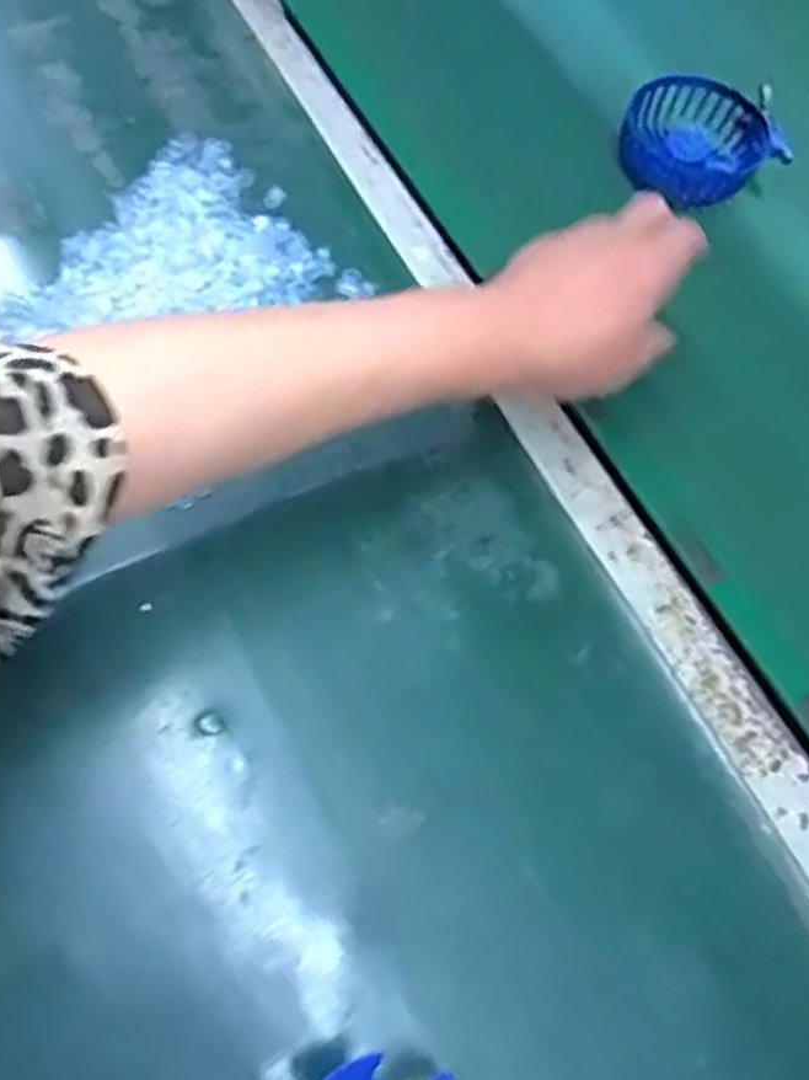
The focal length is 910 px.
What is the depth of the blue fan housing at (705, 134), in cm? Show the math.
Opposite edges: (617, 154), (793, 154)
Real size ≈ 11.2 cm
Size in pixels = 793 − 617 = 176 px
Distance = focal length × real size / size in pixels = 910 × 11.2 / 176 = 57.9 cm
